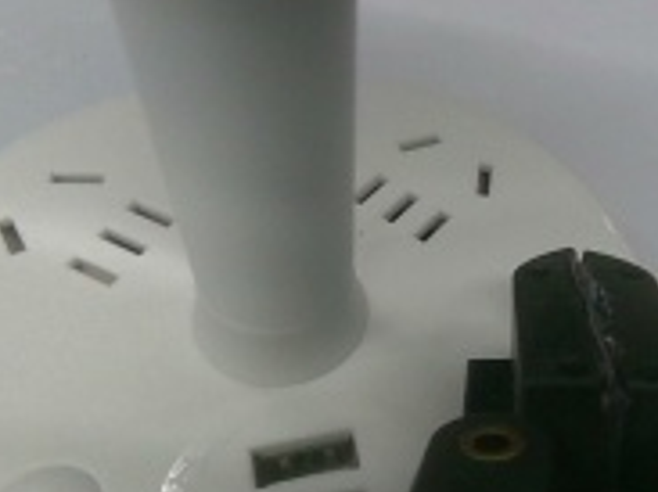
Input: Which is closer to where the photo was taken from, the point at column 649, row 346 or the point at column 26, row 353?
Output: the point at column 649, row 346
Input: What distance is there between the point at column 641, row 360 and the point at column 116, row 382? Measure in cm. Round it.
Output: approximately 7 centimetres
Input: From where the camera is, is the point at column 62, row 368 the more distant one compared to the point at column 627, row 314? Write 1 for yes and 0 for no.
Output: 1
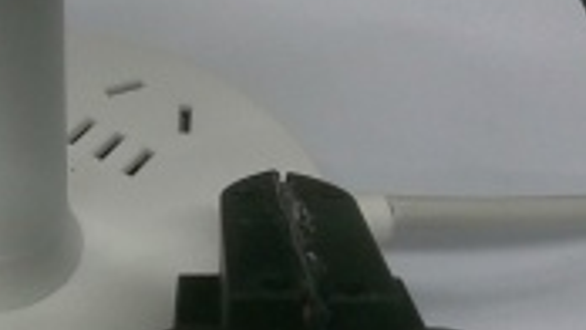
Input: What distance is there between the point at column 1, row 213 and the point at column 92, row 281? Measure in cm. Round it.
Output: approximately 2 centimetres
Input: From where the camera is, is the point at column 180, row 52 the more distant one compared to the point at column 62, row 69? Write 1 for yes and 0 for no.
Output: 1
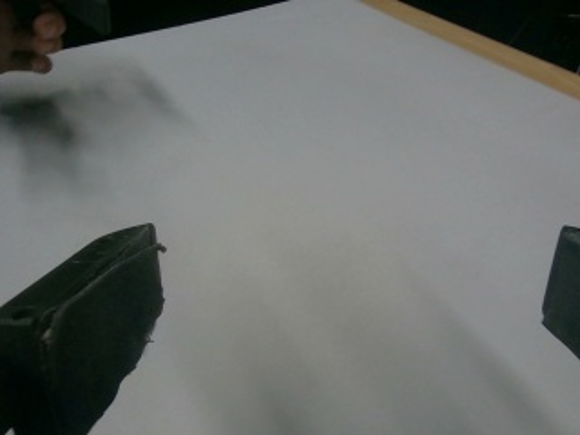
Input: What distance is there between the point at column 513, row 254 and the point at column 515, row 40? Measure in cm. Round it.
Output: approximately 147 centimetres
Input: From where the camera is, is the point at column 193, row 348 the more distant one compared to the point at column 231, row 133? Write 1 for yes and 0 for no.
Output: 0
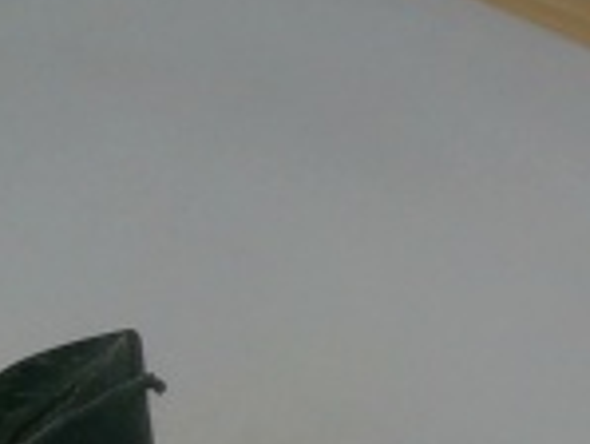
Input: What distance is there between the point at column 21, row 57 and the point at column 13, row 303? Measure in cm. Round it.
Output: approximately 21 centimetres
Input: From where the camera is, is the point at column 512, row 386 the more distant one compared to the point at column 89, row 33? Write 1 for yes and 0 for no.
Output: 0
